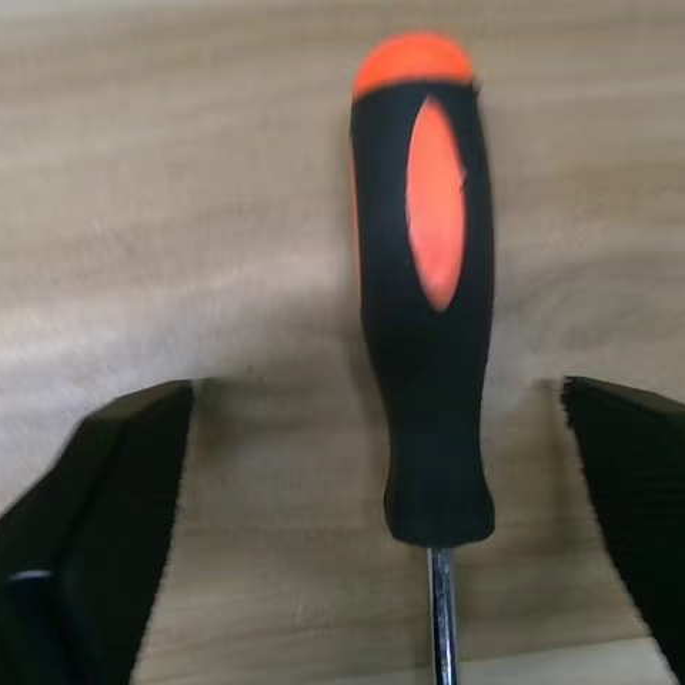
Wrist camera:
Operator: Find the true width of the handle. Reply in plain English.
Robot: The handle is roughly 2.2 cm across.
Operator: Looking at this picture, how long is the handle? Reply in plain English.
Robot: From one end to the other, the handle is roughly 8.6 cm.
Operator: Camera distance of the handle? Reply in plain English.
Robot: From where the picture was taken, the handle is about 9.2 cm away.
